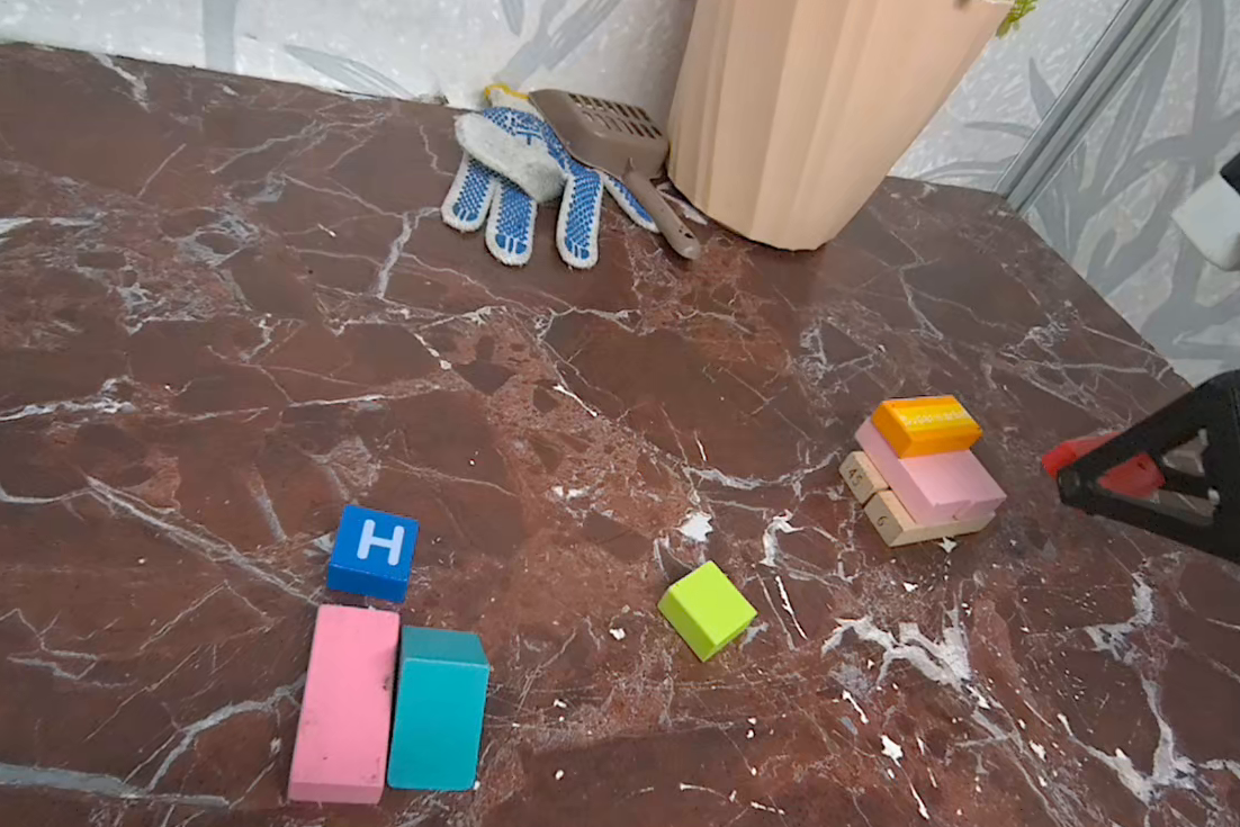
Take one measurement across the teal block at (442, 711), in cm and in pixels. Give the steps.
Physical size: about 3.0 cm
Opposite edges: (394, 706), (483, 716)
Size in pixels = sqrt((483 - 394)^2 + (716 - 706)^2) = 90 px
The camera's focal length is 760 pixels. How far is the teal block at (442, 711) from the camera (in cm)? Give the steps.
Depth = focal length * physical size / size in pixels = 760 * 3.0 / 90 = 25.3 cm
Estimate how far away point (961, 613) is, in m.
0.394
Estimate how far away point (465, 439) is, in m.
0.364
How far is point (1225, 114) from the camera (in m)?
0.694
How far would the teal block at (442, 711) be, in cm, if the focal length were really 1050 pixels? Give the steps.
Depth = focal length * physical size / size in pixels = 1050 * 3.0 / 90 = 35.0 cm
